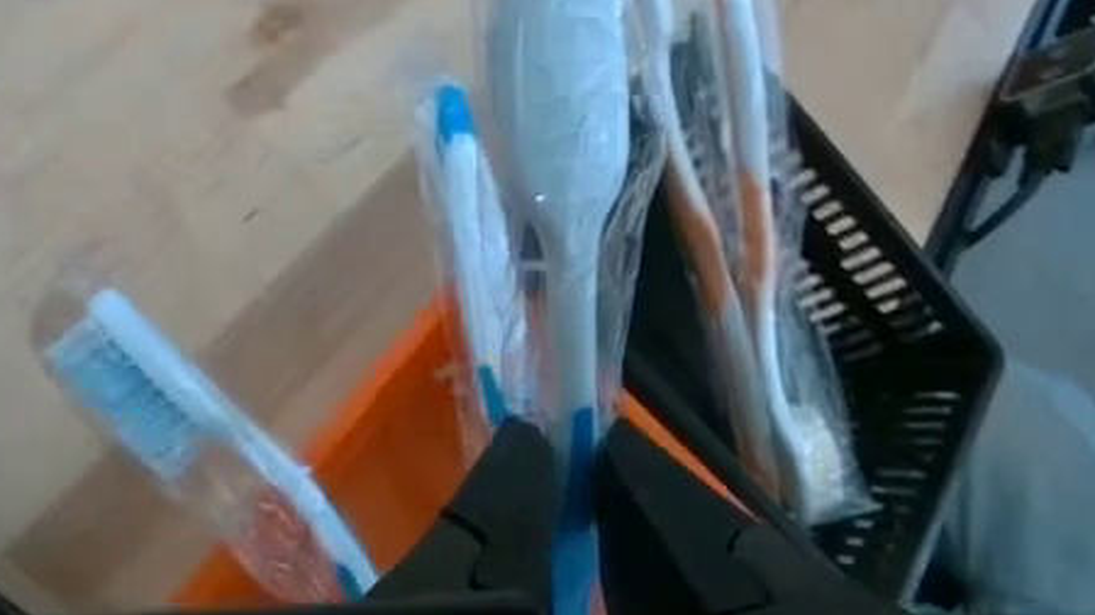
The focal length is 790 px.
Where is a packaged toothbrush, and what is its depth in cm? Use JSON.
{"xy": [169, 411], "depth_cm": 13.1}
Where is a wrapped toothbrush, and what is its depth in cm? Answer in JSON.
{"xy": [557, 59], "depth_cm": 9.4}
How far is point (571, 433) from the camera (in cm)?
9.4
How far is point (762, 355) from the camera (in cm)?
22.9
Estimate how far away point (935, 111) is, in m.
0.373
